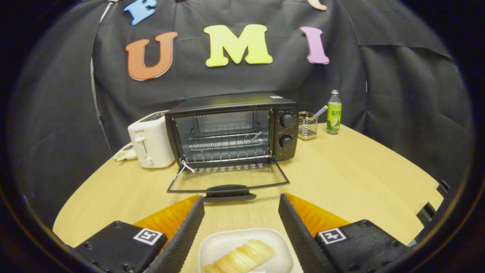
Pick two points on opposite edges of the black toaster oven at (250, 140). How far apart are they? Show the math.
True size ≈ 31.9 cm
Endpoints: (170, 144), (296, 139)
Apparent size = sqrt((296 - 170)^2 + (144 - 139)^2) = 126 px
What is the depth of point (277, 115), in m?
0.36
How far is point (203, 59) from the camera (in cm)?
68.0
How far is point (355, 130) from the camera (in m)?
0.91
